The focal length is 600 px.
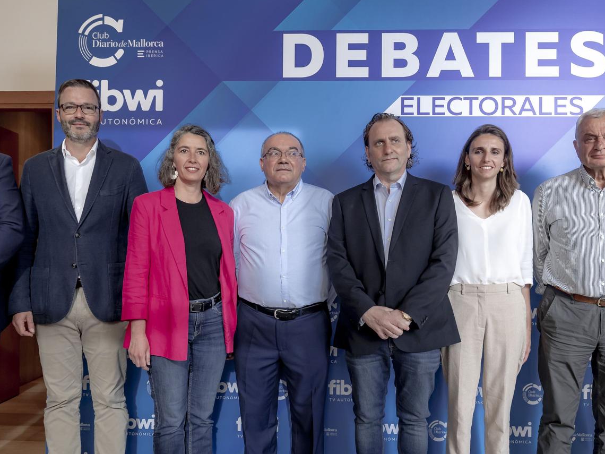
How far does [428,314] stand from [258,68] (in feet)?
5.44

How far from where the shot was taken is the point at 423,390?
2687mm

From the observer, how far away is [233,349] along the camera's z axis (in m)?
2.82

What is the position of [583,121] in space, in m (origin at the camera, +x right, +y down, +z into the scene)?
(1.32, -0.49, 2.83)

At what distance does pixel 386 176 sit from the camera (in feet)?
9.18

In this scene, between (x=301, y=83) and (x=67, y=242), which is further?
(x=301, y=83)

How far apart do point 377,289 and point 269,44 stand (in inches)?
60.2

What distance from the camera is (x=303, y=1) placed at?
3.36m

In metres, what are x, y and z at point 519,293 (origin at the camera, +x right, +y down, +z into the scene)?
(1.01, 0.31, 2.76)

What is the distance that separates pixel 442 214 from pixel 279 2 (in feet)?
5.08

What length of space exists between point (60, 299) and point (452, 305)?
1.82 metres

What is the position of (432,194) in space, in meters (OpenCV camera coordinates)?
(0.59, -0.15, 2.74)

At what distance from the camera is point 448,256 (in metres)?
2.67

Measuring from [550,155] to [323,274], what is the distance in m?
1.44

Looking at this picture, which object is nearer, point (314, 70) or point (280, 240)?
point (280, 240)

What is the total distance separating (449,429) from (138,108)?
92.9 inches

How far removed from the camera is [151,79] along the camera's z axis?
3.37 meters

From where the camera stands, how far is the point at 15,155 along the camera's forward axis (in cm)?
530

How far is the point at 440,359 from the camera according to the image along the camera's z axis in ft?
9.26

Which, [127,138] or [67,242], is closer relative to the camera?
[67,242]

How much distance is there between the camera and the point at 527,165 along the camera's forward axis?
3241 millimetres
